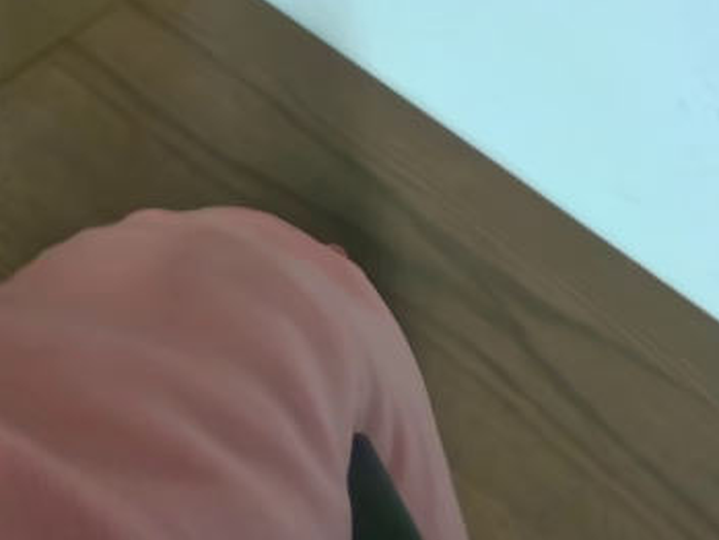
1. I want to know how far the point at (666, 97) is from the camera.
around 40 centimeters
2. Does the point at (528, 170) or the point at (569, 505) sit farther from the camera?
the point at (528, 170)
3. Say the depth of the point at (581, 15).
around 39 centimeters
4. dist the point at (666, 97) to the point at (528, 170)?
around 10 centimeters
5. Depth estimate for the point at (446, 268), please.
around 44 centimeters
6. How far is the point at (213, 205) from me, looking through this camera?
around 40 centimeters
